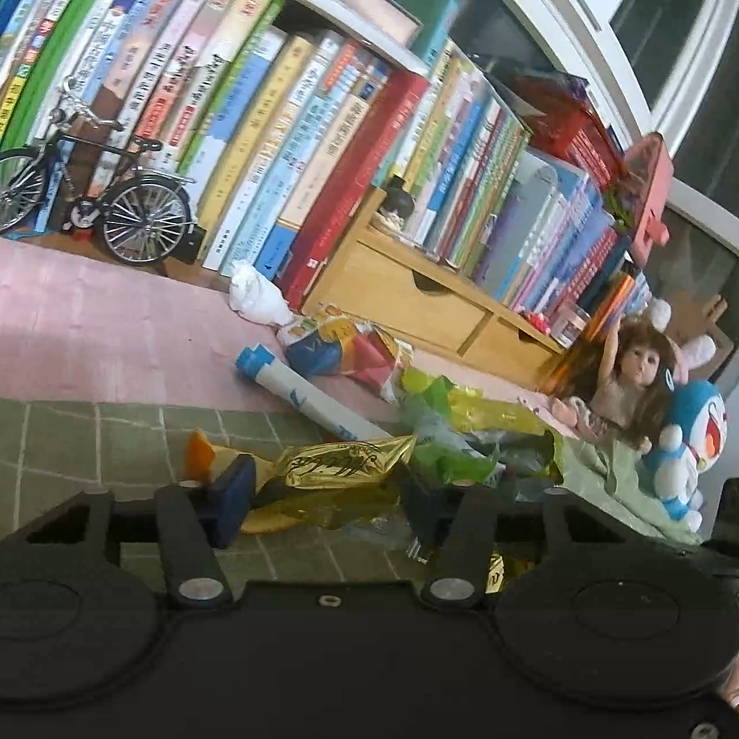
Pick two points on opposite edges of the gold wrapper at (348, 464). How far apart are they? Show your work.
True span ≈ 4.8 cm
Endpoints: (274, 473), (409, 458)
Apparent span = √((409 − 274)² + (473 − 458)²) = 136 px
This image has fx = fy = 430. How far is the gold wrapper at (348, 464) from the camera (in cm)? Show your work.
Distance from the camera = focal length × true span ÷ apparent span = 430 × 4.8 ÷ 136 = 15.2 cm
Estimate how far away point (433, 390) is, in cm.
26.5
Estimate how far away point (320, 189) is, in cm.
34.6
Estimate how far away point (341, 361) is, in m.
0.286
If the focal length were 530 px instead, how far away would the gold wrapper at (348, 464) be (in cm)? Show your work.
Distance from the camera = focal length × true span ÷ apparent span = 530 × 4.8 ÷ 136 = 18.7 cm
